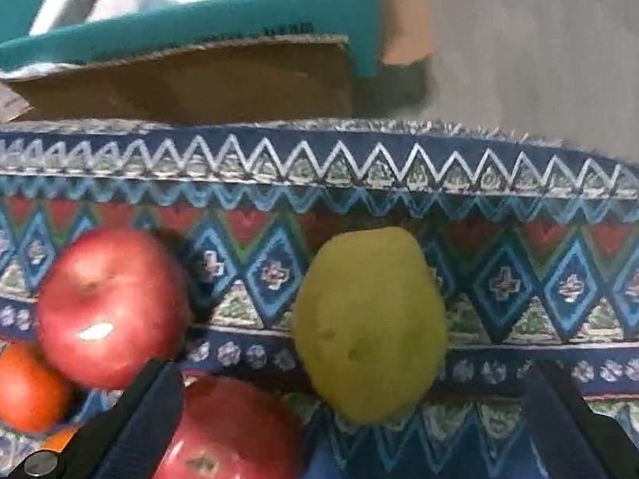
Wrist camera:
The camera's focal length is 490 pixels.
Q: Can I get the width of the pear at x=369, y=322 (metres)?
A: 0.061 metres
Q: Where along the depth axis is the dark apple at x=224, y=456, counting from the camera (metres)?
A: 0.164 metres
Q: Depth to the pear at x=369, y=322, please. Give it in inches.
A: 6.8 inches
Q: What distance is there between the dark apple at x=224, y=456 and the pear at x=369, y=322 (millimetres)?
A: 75 millimetres
